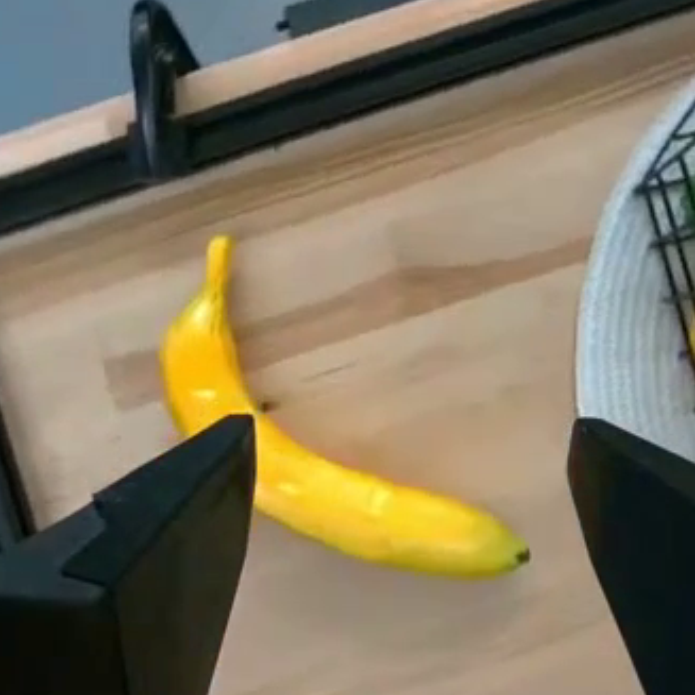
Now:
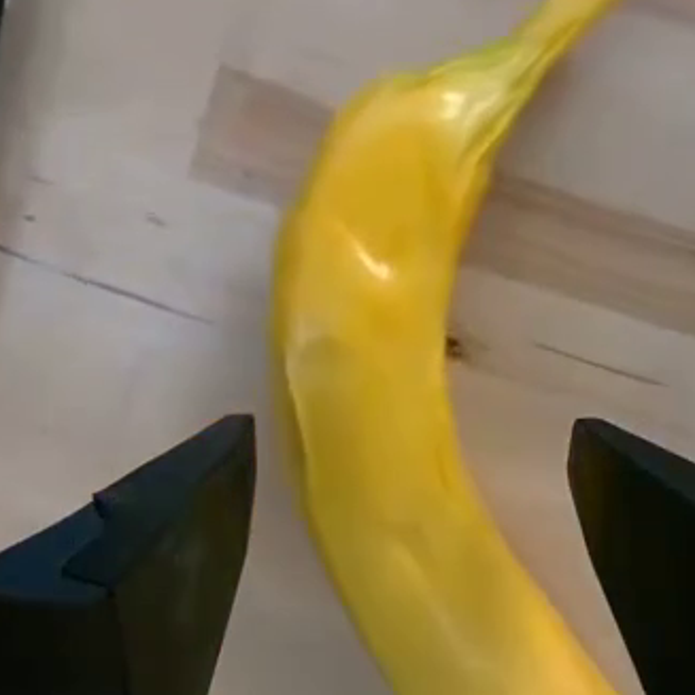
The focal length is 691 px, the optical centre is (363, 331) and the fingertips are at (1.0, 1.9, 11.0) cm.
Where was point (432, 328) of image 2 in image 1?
[243, 401]
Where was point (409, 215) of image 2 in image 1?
[207, 367]
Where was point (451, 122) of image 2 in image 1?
[200, 326]
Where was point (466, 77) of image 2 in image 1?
[197, 307]
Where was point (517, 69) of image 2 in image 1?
[211, 293]
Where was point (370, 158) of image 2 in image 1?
[181, 357]
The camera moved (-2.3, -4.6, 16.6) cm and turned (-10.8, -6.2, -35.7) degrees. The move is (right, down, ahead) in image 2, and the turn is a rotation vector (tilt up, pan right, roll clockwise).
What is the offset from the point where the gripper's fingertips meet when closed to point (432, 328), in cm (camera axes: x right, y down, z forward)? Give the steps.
Match in image 1: (243, 401)
Lens distortion: small
Without the rotation = (243, 401) rotated by (10.8, 6.2, 35.7) degrees = (335, 218)
Shift in y = 218 - 328 = -110 px
Pixels from centre = 218 - 331 = -113 px
Depth = (focal length * move down - pixels from centre * move ahead) / shift = (691 * (-4.6) - (-113) * 16.6) / (-110) = (-3178.6 - (-1875.8)) / (-110) = -1302.8 / (-110) = 11.8 cm
Right of the camera = (x - centre x) * depth / focal length = (432 - 363) * 11.8 / 691 = 1.2 cm
Down from the camera = (y - centre y) * depth / focal length = (328 - 331) * 11.8 / 691 = -0.1 cm
From the fingertips = (right, down, depth) - fingertips = (1.2, -0.1, 11.8) - (1.0, 1.9, 11.0) = (0.2, -2.0, 0.8) cm
Between the fingers? maybe
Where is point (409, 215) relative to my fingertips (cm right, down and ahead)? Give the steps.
Match in image 1: (207, 367)
Lens distortion: small
Without the rotation = (207, 367) rotated by (10.8, 6.2, 35.7) degrees = (325, 169)
Shift in x = 325 - 409 = -84 px
Pixels from centre = 325 - 363 = -38 px
Depth = (focal length * move right - pixels from centre * move ahead) / shift = (691 * (-2.3) - (-38) * 16.6) / (-84) = (-1589.3 - (-630.8)) / (-84) = -958.5 / (-84) = 11.4 cm
Right of the camera = (x - centre x) * depth / focal length = (409 - 363) * 11.4 / 691 = 0.8 cm
Down from the camera = (y - centre y) * depth / focal length = (215 - 331) * 11.4 / 691 = -1.9 cm
From the fingertips = (right, down, depth) - fingertips = (0.8, -1.9, 11.4) - (1.0, 1.9, 11.0) = (-0.2, -3.8, 0.4) cm
Between the fingers? no
